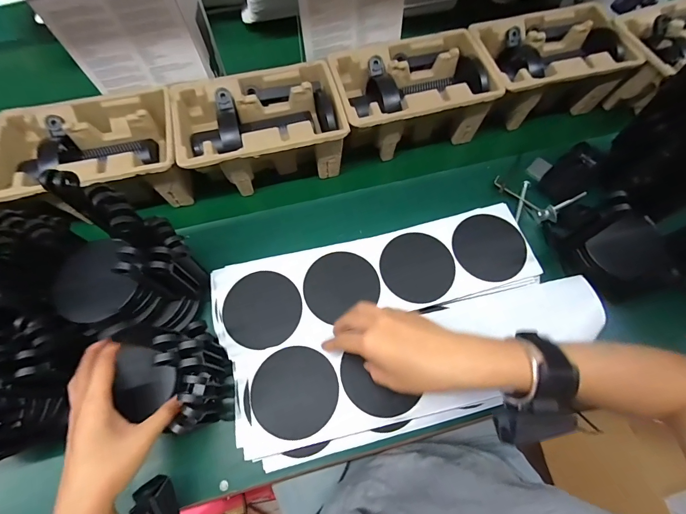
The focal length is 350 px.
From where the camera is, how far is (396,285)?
441mm

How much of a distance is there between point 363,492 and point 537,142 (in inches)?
24.35

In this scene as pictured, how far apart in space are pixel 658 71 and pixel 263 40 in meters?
0.668

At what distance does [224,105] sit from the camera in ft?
1.630

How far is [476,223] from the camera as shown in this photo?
464 millimetres

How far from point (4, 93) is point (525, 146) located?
41.26 inches

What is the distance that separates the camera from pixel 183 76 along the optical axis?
49.6 cm

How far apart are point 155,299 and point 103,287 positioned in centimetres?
9.9

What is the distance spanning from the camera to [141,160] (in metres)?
0.472

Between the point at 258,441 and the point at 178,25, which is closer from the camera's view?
the point at 258,441

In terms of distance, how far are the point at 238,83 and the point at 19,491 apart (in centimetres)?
57.2

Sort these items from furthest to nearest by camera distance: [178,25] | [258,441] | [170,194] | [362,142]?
[362,142], [170,194], [178,25], [258,441]

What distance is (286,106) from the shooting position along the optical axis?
519mm

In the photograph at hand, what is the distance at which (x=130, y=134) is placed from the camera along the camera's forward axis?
50.1 cm

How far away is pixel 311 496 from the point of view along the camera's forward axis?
524 millimetres

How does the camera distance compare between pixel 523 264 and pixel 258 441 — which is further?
pixel 523 264

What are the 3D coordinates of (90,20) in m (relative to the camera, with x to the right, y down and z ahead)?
(-0.292, -0.274, 0.405)

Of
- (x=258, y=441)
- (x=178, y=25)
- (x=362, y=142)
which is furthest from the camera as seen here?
(x=362, y=142)

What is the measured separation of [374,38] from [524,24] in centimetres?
24.1

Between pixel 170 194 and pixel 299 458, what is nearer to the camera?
pixel 299 458

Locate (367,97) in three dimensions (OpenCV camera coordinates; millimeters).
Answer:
(39, -256, 564)

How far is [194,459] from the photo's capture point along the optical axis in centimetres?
41.8

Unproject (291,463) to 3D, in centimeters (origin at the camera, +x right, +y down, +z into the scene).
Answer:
(-6.0, 23.8, 40.5)
